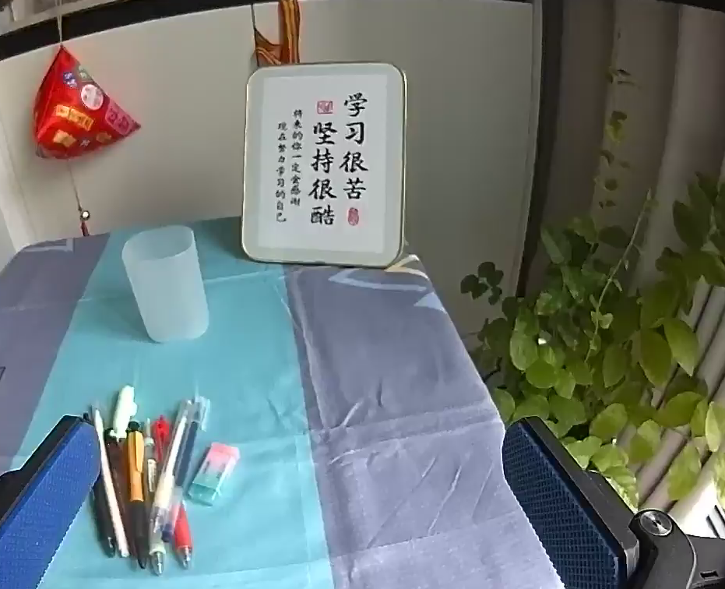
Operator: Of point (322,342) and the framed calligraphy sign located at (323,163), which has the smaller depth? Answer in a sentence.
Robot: The nearer one is point (322,342).
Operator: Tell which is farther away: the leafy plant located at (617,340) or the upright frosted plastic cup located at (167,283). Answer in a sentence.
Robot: It would be the leafy plant.
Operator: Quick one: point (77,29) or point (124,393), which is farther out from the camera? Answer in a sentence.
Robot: Point (77,29) is further away.
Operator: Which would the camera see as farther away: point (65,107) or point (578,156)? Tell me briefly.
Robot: point (578,156)
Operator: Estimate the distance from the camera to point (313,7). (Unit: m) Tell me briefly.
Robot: 0.700 m.
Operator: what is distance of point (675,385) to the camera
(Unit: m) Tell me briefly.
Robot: Around 0.573 m.
